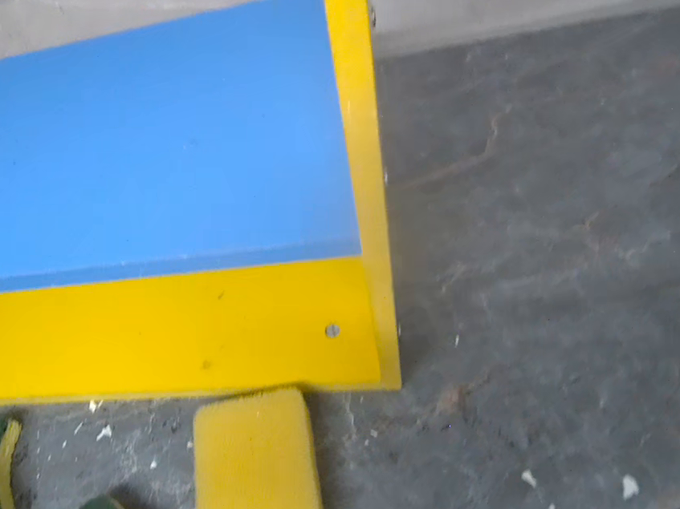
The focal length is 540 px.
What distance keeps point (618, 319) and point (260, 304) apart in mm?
228

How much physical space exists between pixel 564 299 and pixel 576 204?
0.250ft

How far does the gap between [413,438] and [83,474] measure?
0.22 metres

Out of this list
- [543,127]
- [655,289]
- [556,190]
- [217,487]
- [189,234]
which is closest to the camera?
[189,234]

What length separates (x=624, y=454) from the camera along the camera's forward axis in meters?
0.31

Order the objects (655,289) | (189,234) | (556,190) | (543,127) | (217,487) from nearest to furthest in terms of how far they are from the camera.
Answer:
(189,234) → (217,487) → (655,289) → (556,190) → (543,127)

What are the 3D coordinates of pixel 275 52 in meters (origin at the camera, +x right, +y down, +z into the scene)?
(-0.040, -0.111, 0.321)

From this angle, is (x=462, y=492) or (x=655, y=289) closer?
(x=462, y=492)

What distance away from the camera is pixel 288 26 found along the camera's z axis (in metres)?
0.33

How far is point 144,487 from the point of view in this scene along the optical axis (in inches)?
12.98

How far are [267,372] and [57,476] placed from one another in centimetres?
15.9

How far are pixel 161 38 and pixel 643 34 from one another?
404 mm

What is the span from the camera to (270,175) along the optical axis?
26.4 centimetres

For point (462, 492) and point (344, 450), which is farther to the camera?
point (344, 450)

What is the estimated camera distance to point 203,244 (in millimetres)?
245

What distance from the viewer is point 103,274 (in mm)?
250

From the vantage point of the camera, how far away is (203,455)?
310mm

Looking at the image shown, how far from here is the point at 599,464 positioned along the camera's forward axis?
1.010 ft

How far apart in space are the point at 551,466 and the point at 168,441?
0.762 ft

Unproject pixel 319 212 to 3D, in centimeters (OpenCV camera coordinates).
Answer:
(-1.1, -1.8, 24.5)

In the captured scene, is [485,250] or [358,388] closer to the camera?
[358,388]

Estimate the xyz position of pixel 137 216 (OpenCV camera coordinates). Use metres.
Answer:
(-0.103, -0.018, 0.261)

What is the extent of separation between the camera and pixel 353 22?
15.9 cm
